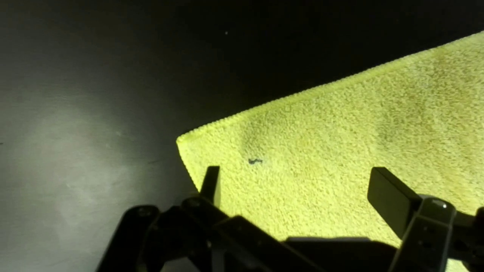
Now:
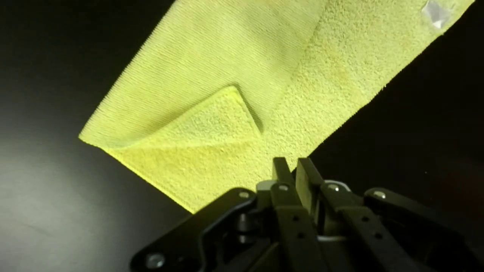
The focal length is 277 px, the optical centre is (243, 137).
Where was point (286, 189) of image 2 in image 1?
on the gripper
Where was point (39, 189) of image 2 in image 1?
out of view
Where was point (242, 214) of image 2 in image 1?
on the gripper
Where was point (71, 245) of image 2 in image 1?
out of view
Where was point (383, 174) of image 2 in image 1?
out of view
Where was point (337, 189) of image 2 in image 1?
on the gripper
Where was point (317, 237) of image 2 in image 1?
on the gripper
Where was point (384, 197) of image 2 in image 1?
on the gripper
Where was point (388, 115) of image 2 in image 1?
out of view
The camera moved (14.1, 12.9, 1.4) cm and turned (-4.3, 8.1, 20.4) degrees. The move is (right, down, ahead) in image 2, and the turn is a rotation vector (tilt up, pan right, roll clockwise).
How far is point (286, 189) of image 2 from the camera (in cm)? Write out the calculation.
In image 1: it moves with the camera, so can't triangulate
Depth ≈ 12.6 cm
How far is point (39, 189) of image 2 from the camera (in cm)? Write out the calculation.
In image 1: out of view, so can't triangulate
Depth ≈ 22.8 cm
